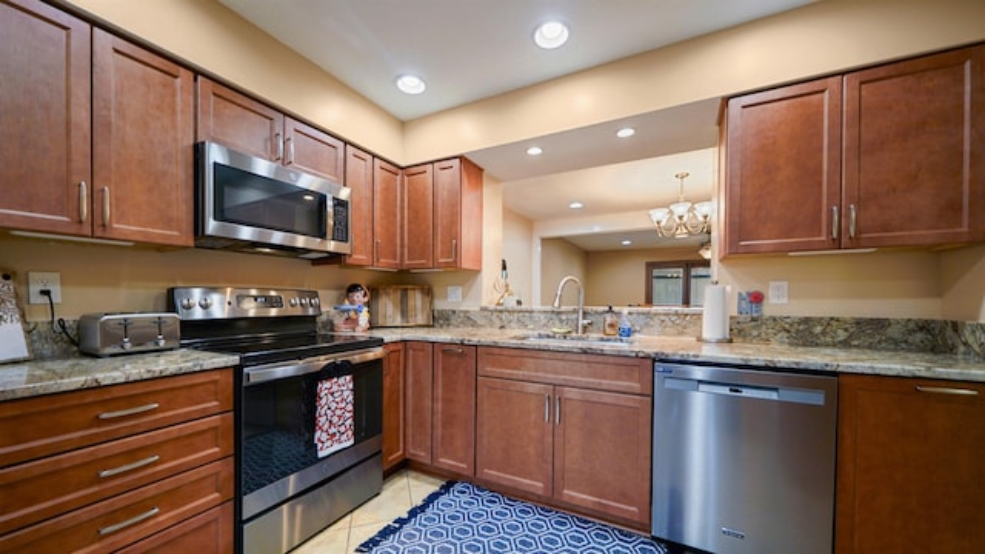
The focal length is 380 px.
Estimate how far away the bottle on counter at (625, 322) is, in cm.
235.3
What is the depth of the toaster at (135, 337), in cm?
148.3
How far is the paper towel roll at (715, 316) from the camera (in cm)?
203.5
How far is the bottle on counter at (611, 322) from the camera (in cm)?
241.0
